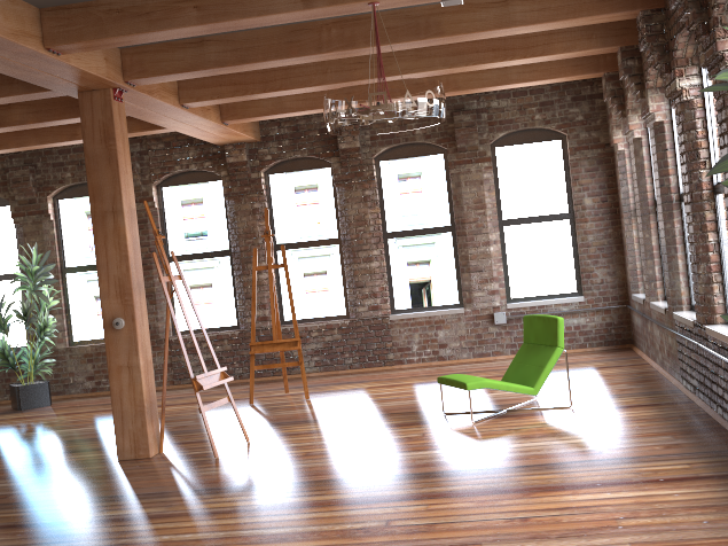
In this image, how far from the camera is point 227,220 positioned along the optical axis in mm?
13378

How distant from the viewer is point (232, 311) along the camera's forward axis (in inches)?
529

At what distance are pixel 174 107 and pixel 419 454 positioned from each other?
14.1ft

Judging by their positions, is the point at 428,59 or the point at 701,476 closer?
the point at 701,476

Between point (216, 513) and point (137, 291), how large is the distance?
2.75 metres

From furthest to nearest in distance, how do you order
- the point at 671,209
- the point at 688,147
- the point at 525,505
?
1. the point at 671,209
2. the point at 688,147
3. the point at 525,505

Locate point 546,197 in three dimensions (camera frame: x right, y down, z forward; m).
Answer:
(2.30, -0.95, 12.85)

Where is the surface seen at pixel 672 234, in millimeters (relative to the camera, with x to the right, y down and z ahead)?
(2766, -345, 9131)

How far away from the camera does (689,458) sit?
253 inches

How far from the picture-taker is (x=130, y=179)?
338 inches

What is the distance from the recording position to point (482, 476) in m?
6.52

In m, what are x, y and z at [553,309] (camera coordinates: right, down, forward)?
(2.36, 0.45, 12.70)

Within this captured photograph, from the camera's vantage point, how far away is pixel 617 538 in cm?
493

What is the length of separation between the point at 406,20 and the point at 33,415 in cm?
695

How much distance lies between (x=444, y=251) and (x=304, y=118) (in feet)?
8.12

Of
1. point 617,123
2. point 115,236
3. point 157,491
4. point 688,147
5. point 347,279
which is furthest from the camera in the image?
point 347,279

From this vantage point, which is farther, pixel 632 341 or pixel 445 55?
pixel 632 341

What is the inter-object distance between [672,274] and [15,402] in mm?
8206

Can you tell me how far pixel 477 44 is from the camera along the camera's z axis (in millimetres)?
9387

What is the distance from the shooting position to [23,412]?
1252 cm

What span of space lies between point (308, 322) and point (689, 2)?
25.5ft

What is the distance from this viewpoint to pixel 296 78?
962 cm
